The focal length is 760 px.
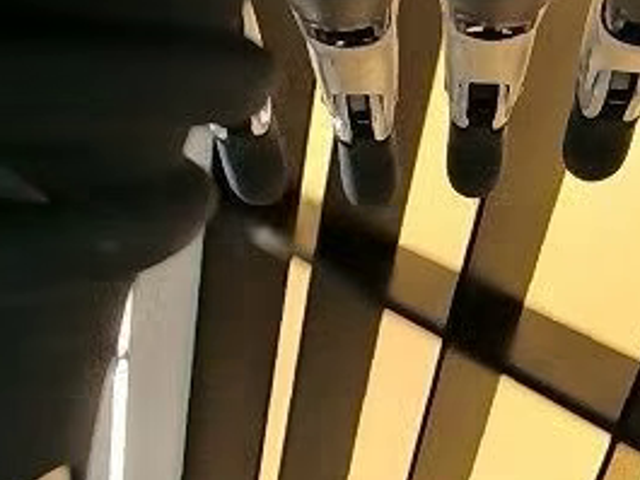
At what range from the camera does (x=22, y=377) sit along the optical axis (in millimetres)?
61

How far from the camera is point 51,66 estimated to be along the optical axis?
55mm

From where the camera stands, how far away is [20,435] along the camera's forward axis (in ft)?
0.20

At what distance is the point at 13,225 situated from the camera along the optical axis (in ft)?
0.18

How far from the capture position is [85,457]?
0.236 ft

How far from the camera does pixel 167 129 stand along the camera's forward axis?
2.45 inches

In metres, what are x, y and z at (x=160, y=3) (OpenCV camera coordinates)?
(-0.011, -0.016, 0.058)

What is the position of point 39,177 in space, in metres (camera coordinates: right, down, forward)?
(-0.020, -0.004, 0.057)

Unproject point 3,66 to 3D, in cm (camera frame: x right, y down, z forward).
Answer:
(-2.0, -1.1, 5.3)

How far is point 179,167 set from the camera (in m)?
0.07

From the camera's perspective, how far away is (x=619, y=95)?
0.15m

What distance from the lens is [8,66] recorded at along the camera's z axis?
2.09 inches
